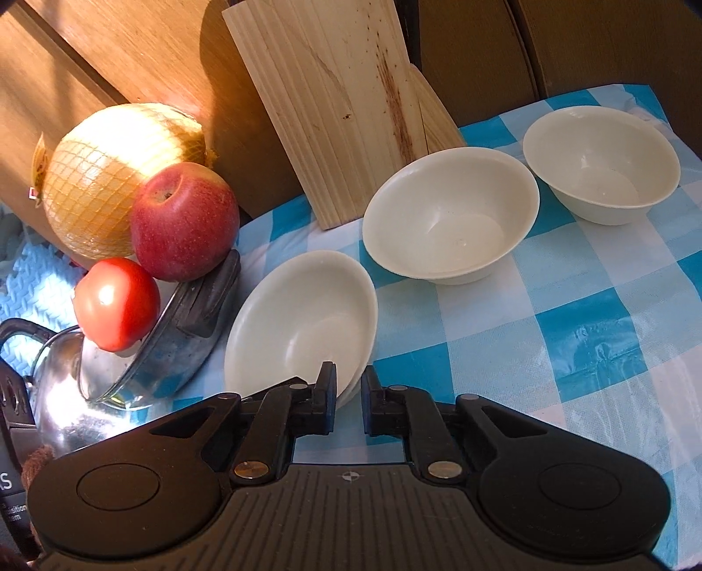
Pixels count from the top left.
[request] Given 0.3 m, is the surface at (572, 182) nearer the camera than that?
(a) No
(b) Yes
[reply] b
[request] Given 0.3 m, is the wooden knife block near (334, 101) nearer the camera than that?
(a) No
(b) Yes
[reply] b
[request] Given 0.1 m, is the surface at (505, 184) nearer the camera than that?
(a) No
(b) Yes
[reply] a
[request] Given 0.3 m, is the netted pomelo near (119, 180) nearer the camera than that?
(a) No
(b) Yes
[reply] b
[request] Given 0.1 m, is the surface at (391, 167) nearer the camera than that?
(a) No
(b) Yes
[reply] a
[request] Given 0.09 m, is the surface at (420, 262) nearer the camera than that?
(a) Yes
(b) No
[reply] b
